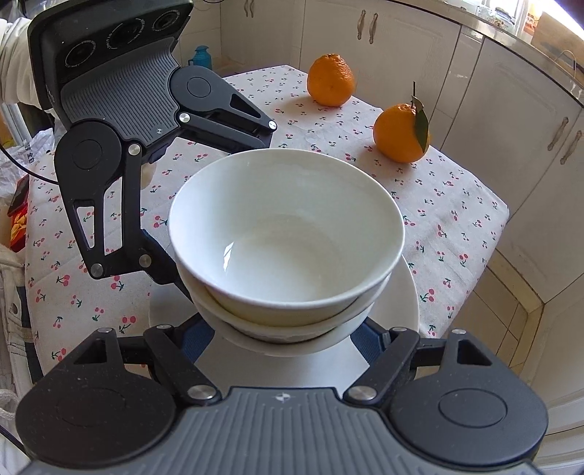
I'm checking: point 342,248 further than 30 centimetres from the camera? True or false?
false
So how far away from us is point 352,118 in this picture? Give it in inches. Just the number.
15.5
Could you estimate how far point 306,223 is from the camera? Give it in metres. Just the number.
0.151
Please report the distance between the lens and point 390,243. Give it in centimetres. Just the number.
10.9
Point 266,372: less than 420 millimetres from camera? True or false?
true
